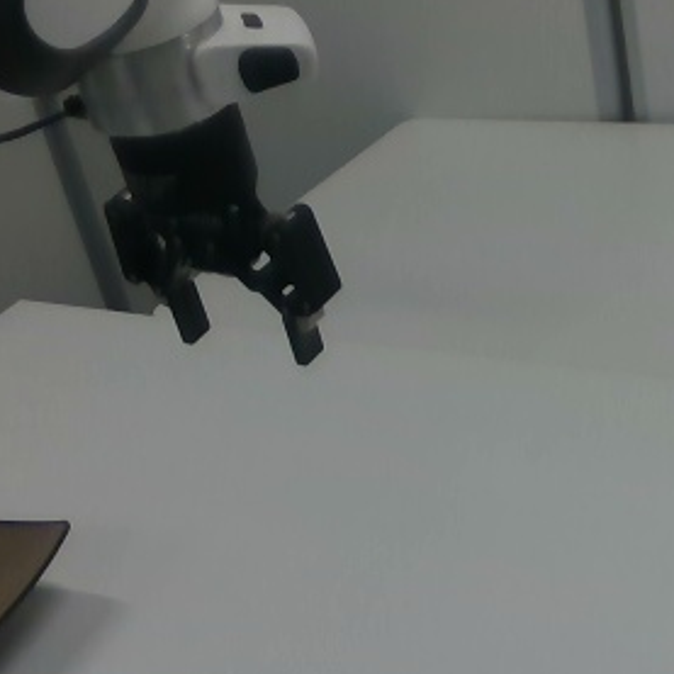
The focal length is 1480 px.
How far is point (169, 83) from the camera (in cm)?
78.5
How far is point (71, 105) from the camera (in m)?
0.818
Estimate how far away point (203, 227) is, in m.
0.870
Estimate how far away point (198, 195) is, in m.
0.831
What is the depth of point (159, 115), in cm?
79.3
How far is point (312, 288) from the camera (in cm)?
86.0
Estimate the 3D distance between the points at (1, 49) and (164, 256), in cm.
22.7
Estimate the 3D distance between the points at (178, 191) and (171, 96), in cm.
5.9
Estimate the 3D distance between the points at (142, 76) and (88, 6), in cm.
7.8
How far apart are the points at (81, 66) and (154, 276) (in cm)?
22.8
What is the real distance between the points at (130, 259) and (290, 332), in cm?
11.9
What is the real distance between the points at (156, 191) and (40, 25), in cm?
15.7
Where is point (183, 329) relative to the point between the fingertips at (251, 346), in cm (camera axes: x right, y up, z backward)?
-4.5, 1.1, -0.7
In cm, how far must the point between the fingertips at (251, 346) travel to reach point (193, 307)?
4.8
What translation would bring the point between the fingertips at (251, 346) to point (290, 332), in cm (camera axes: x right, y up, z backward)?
3.1, 0.6, 4.5
